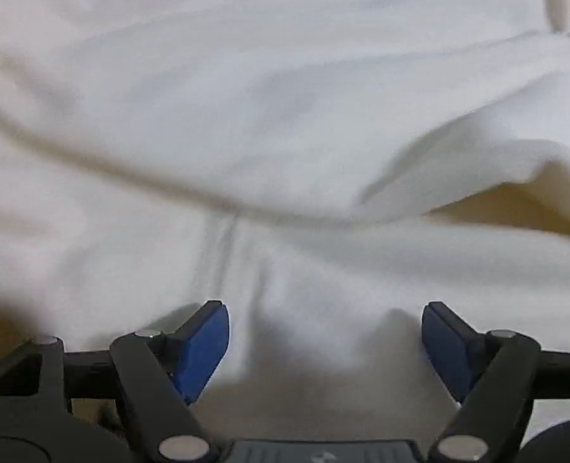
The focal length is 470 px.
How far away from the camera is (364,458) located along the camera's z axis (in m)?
0.06

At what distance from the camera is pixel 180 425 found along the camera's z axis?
70mm

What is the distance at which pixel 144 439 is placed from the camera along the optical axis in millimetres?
66

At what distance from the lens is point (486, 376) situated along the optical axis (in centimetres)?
8.2

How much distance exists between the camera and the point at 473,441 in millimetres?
63

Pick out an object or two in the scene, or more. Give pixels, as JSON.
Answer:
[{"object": "white fleecy garment", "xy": [250, 61]}]

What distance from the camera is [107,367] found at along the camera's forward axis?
9.1cm

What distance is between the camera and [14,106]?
0.21m
